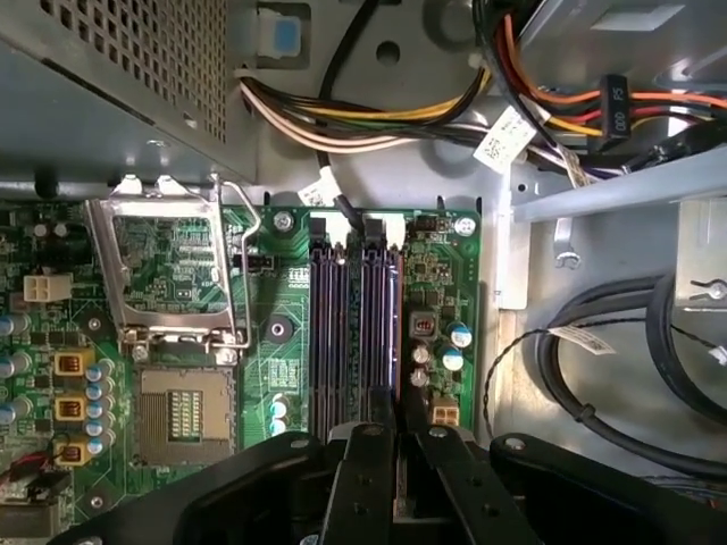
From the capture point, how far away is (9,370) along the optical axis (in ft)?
0.570

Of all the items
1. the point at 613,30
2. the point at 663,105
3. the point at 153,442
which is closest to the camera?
the point at 613,30

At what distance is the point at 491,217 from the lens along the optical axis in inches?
7.38

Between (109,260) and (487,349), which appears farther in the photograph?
(487,349)

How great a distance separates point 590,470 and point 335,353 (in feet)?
0.318

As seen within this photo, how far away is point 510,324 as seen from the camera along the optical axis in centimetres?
19.3

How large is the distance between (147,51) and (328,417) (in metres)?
0.135

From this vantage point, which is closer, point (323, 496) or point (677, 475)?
point (323, 496)

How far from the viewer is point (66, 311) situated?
0.594 feet

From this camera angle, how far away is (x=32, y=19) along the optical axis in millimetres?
60

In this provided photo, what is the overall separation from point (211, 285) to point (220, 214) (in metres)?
0.037

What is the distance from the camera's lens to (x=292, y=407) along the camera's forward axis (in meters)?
0.184

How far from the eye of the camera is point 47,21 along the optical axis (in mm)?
63

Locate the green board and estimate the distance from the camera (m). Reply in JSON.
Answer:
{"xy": [285, 329], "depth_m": 0.180}

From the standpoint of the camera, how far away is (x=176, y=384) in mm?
182

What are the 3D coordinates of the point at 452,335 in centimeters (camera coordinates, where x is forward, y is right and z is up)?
(17.3, 3.4, -2.2)

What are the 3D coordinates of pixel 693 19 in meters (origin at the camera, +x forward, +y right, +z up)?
(0.119, 0.088, 0.069)

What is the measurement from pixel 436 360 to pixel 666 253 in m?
0.111
